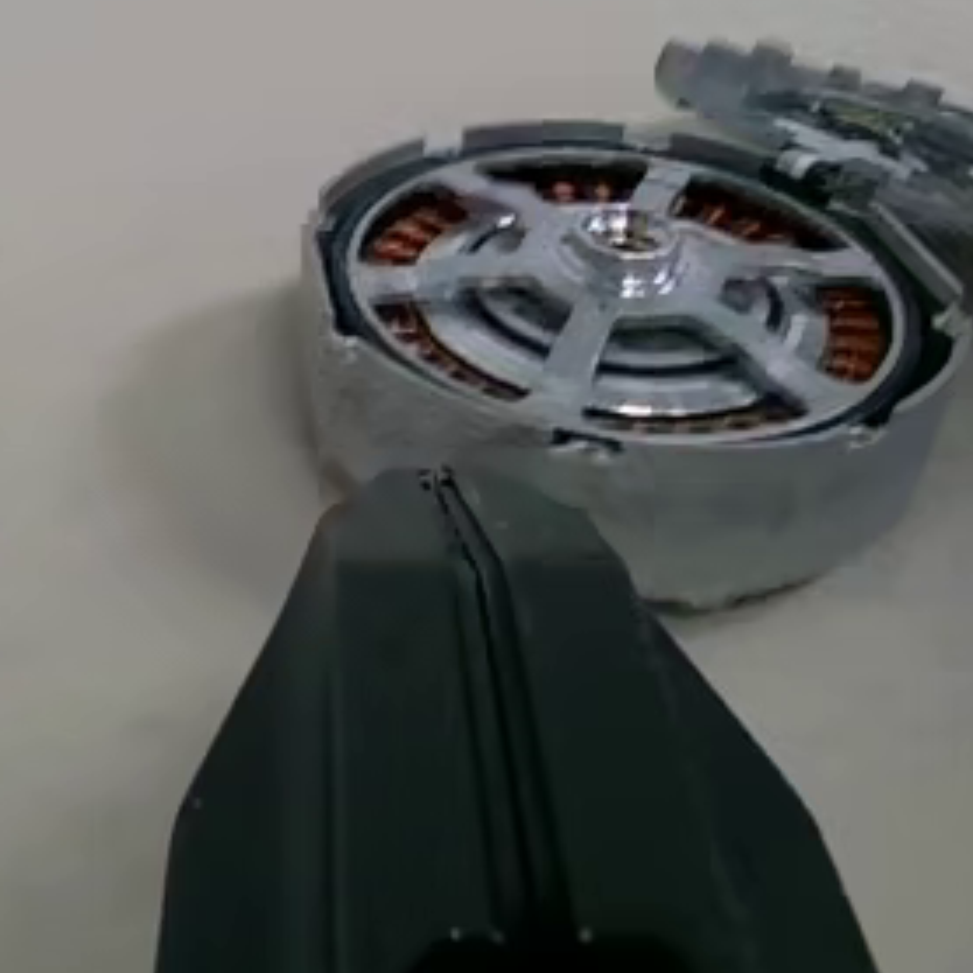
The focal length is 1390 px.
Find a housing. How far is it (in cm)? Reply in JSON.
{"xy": [638, 372], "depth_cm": 18.0}
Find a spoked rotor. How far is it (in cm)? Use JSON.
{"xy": [638, 274], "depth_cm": 18.8}
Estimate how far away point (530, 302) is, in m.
0.191
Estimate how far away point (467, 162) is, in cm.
21.9
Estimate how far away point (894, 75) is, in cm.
32.8
